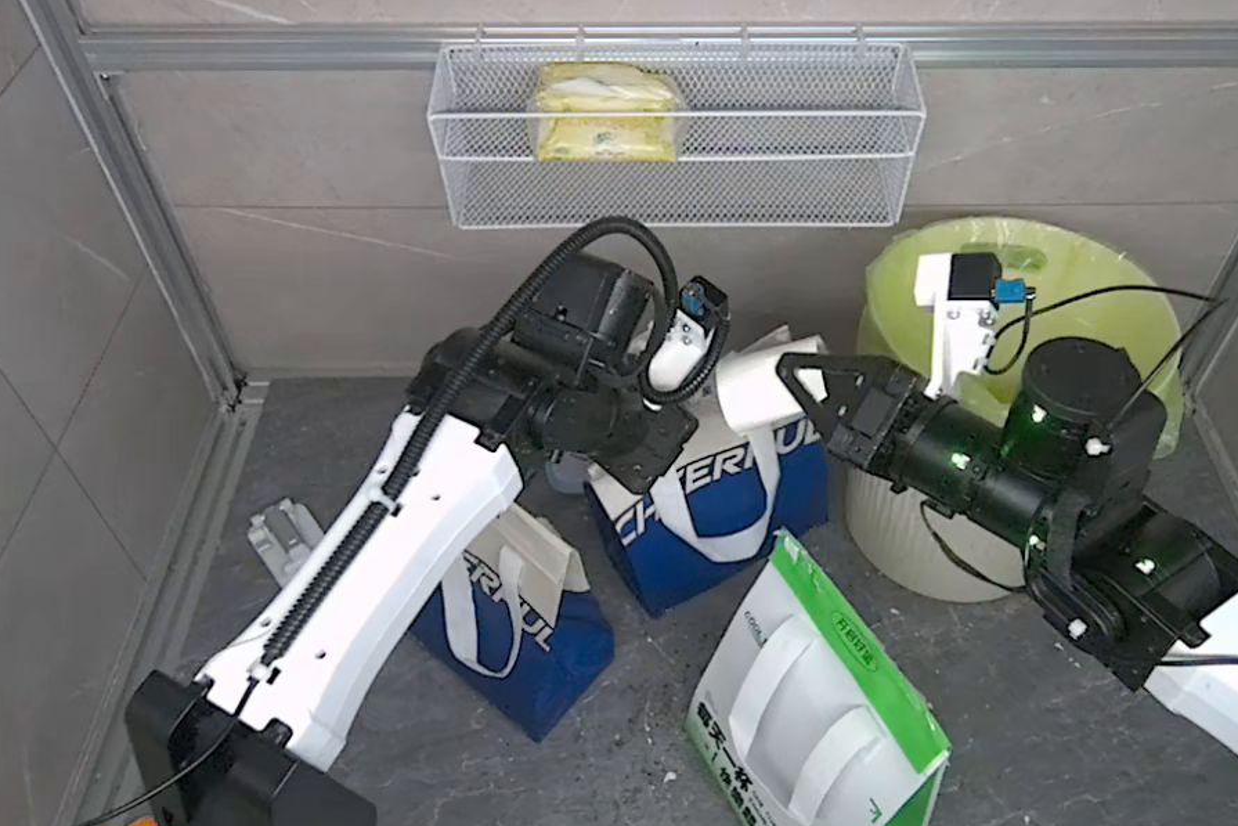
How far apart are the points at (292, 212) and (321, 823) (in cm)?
79.4
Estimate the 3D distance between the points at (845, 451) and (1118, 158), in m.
0.665
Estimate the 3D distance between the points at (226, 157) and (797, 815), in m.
0.849
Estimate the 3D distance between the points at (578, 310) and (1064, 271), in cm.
58.0
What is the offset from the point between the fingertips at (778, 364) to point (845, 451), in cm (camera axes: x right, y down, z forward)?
3.0, 5.8, -7.7
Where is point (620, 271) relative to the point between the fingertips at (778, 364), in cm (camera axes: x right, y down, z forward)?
-10.1, -4.9, -6.0
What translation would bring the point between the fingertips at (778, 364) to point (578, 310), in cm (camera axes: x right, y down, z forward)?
-12.5, -2.4, -7.6
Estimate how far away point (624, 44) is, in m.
0.910
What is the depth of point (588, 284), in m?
0.582
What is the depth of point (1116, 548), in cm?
52.5
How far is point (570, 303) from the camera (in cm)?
58.6
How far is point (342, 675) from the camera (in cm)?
47.5
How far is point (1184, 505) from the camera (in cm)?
111.4
